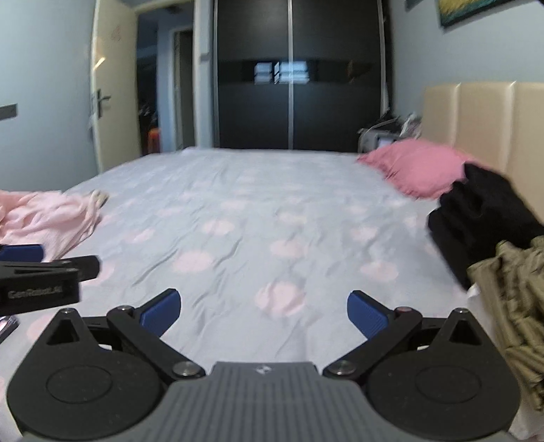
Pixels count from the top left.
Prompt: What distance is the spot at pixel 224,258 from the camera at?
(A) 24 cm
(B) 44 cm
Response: B

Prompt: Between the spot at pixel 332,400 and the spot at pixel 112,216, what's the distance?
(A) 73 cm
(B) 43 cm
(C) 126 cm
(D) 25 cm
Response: A

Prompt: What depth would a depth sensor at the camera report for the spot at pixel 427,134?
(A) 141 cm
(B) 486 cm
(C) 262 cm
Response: A

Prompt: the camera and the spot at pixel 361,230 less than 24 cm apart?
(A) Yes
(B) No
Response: B

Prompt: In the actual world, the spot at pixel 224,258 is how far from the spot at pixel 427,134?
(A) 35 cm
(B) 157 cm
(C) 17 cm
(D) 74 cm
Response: B

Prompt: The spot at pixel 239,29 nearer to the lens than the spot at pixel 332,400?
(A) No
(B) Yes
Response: A

